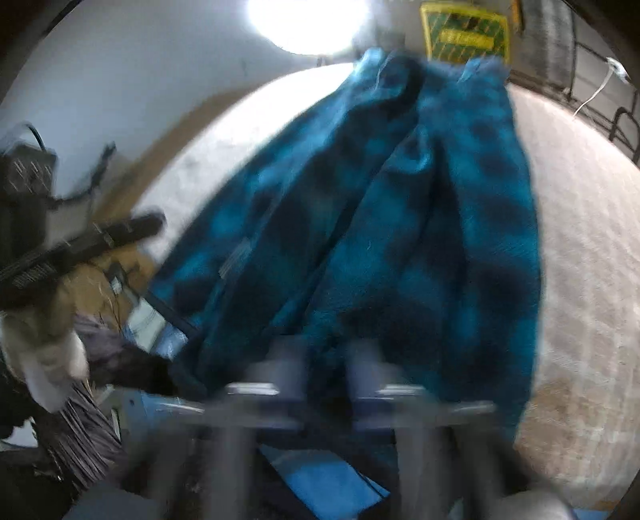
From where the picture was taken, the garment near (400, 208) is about 0.162 m away.
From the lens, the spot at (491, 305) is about 0.119 m away.
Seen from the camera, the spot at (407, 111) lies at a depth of 0.208 m.
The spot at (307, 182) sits 0.173 m from the camera.
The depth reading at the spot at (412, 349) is 0.136 m.
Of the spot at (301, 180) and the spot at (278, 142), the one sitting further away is the spot at (278, 142).
